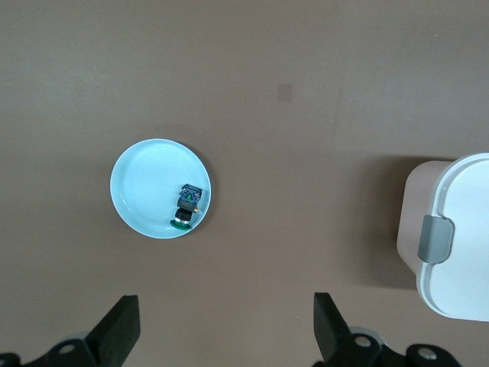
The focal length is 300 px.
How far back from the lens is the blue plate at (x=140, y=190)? 54.8 centimetres.
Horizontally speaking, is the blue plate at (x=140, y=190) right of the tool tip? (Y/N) N.
